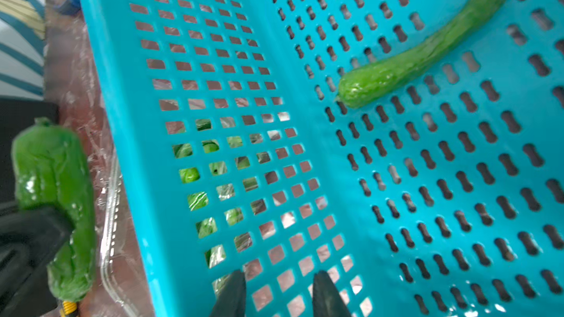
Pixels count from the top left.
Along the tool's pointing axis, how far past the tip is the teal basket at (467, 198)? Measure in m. Around 0.038 meters forward.
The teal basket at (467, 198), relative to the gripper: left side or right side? Looks like right.
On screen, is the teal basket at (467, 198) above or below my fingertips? In the picture, the teal basket at (467, 198) is above the fingertips.
